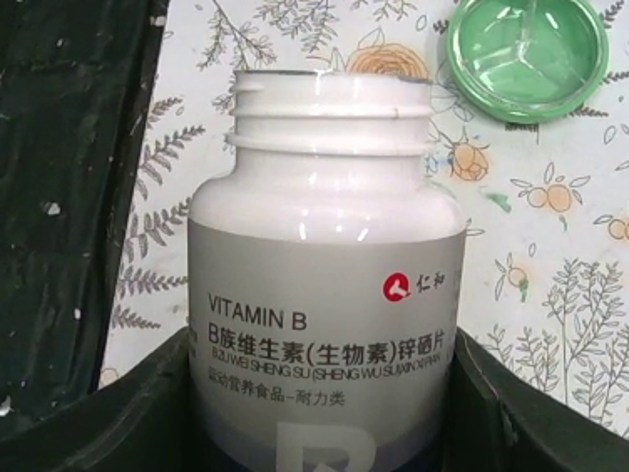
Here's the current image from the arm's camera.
> What's the camera depth reading for the spot at pixel <419, 397>?
[A] 24 millimetres
[B] 51 millimetres
[C] 108 millimetres
C
> What's the distance to the spot at pixel <435, 446> from the camera position?
[A] 216 millimetres
[B] 117 millimetres
B
> distance camera the spot at pixel <435, 20>
[A] 327 millimetres
[B] 173 millimetres
A
> what's the real distance the spot at pixel <581, 420> to the spot at pixel <435, 20>
[A] 273 millimetres
[B] 574 millimetres
[C] 129 millimetres
A
> Would you say the spot at pixel <261, 270> or the spot at pixel <472, 179> is farther from the camera?
[A] the spot at pixel <261, 270>
[B] the spot at pixel <472, 179>
B
> Kindly provide the distance between the spot at pixel <419, 397> and the spot at pixel <435, 446>.
[A] 15 millimetres
[B] 32 millimetres
A
> How far are the spot at pixel <226, 149> and the spot at pixel <472, 179> from each other?
[A] 115 millimetres
[B] 226 millimetres
A
